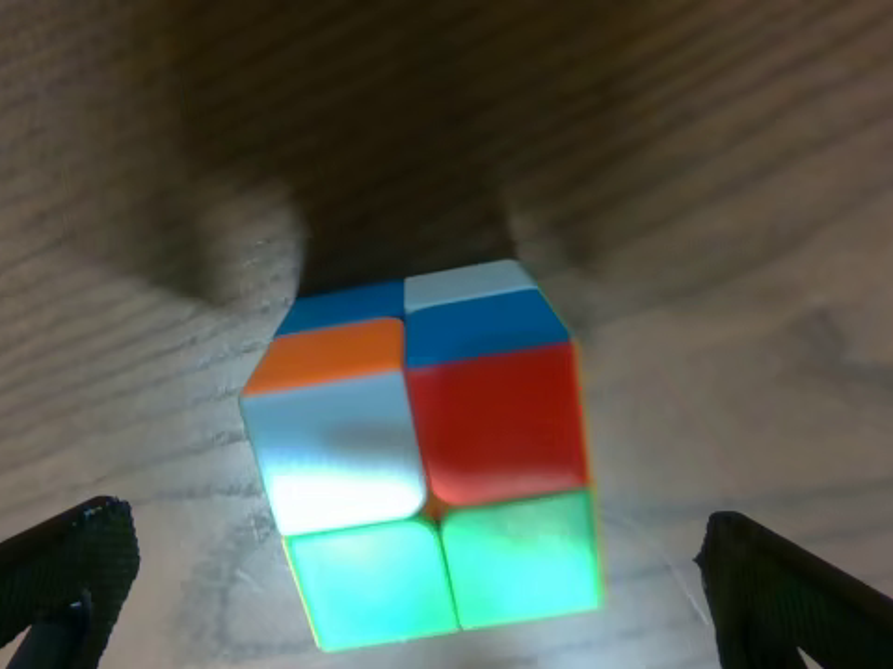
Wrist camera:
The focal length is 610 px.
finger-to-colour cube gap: 2.4 centimeters
